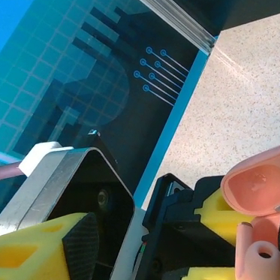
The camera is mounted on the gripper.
Compared with the fingertips, the earbud at [260, 265] sits off to the side by 2.3cm right.
The earbud at [260, 265] has a depth from the camera of 9.1cm.
On the wrist cam picture, the earbud at [260, 265] is away from where the fingers aim, vertically, by 0.9cm down.
